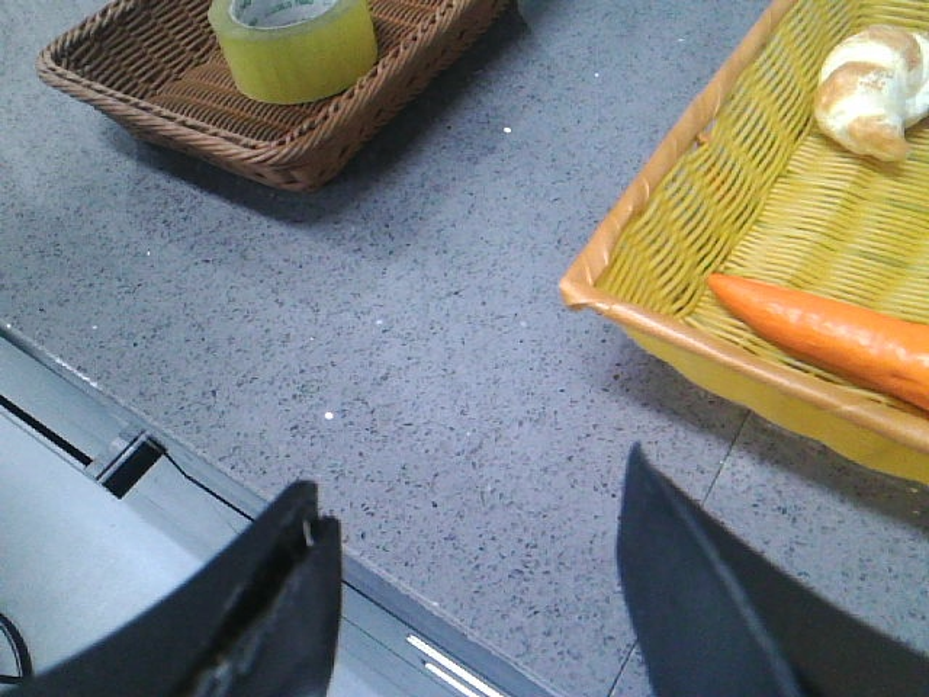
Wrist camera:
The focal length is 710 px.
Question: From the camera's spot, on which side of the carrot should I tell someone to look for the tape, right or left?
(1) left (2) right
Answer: 1

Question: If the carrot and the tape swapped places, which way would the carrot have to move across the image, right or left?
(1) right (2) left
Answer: 2

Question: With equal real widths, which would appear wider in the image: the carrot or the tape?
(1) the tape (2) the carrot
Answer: 2

